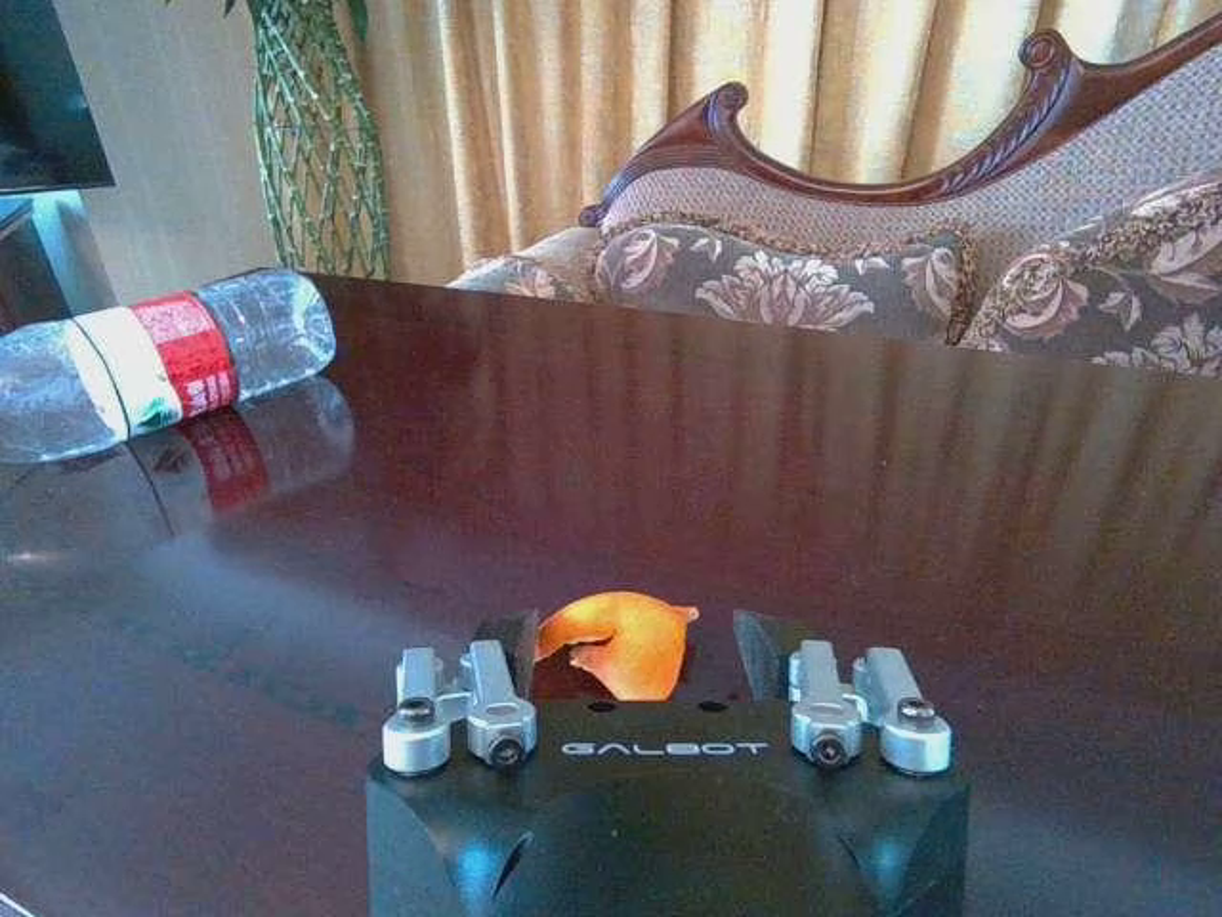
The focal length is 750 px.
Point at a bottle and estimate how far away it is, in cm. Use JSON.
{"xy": [90, 381], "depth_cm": 35.4}
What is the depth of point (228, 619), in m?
0.26
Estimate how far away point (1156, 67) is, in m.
1.26
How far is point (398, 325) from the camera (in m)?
0.54
